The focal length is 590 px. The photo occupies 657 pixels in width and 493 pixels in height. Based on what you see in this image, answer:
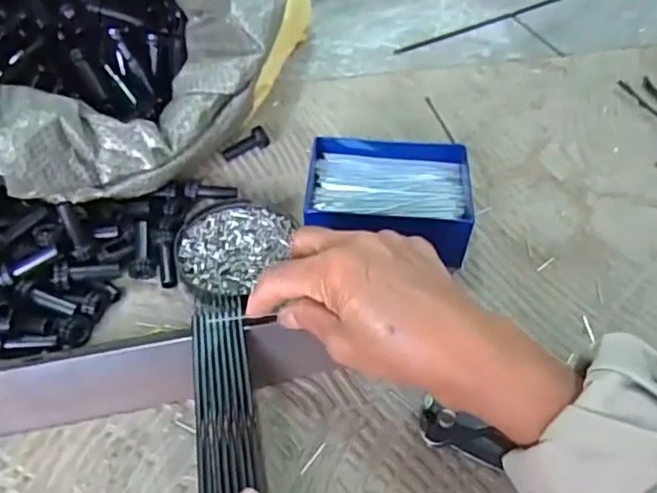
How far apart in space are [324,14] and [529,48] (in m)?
0.215

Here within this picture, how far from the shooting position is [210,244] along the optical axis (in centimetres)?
40.4

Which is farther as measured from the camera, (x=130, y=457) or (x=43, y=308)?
(x=43, y=308)

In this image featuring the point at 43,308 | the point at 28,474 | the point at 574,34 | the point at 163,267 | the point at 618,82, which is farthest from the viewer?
the point at 574,34

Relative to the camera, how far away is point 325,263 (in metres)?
0.279

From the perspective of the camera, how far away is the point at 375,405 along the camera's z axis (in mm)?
336

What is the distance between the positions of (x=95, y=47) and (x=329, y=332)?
337 mm

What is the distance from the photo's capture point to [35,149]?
0.354 metres

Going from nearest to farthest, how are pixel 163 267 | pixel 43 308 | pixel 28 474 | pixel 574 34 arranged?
pixel 28 474 → pixel 43 308 → pixel 163 267 → pixel 574 34

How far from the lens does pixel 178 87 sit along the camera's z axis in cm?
39.6

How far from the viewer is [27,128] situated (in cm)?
34.8

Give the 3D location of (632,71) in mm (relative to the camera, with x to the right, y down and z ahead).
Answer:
(291, -167, 568)

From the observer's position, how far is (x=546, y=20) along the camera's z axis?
630mm

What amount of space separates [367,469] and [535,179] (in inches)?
10.54

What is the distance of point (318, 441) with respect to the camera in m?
0.323

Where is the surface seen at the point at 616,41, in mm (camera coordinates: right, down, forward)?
(294, -209, 606)

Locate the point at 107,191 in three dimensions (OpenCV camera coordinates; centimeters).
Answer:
(-14.8, -3.7, 39.7)

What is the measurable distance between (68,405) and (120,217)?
5.28 inches

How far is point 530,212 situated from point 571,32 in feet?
0.930

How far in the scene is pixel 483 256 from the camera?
41.2 cm

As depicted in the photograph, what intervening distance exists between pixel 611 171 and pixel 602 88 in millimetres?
118

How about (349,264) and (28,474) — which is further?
(28,474)

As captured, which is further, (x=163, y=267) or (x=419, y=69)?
(x=419, y=69)
